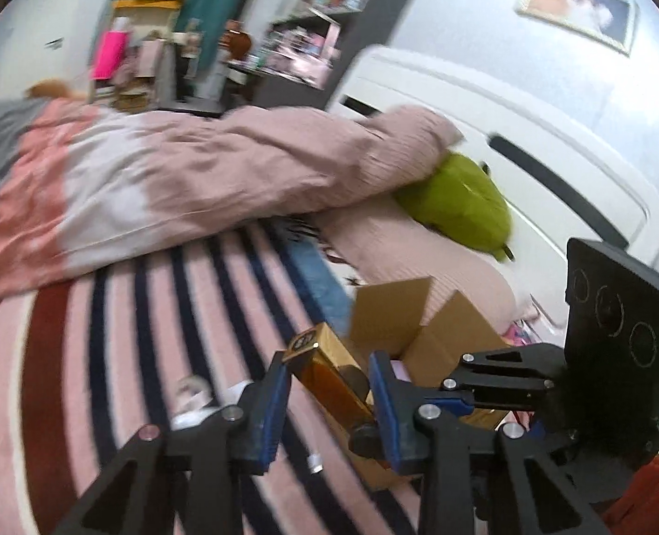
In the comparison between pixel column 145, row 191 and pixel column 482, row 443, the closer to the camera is pixel column 482, row 443.
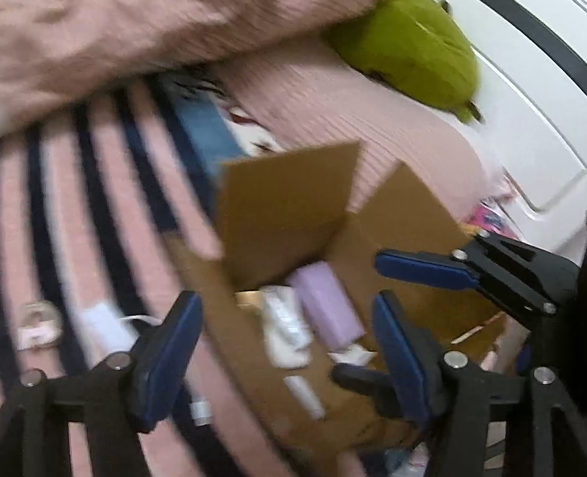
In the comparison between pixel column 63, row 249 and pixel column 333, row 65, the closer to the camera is pixel column 63, row 249.
